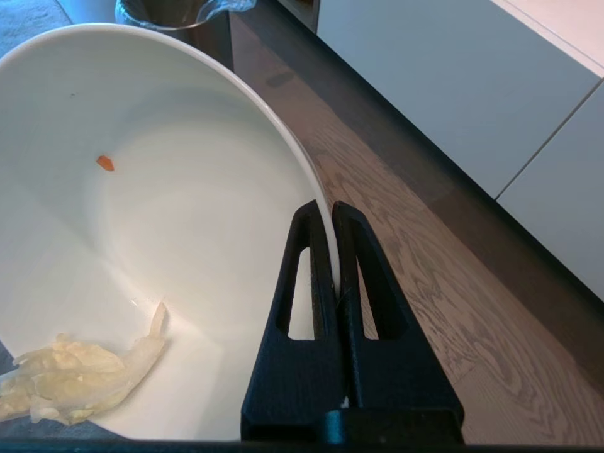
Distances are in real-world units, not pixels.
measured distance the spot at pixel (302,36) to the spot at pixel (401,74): 461 millimetres
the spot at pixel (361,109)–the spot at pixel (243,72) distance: 331 millimetres
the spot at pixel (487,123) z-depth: 714 millimetres
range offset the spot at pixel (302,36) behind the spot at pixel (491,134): 444 millimetres
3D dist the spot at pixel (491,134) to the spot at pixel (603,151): 180 millimetres
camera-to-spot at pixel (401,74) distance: 826 millimetres
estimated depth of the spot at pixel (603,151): 577 millimetres
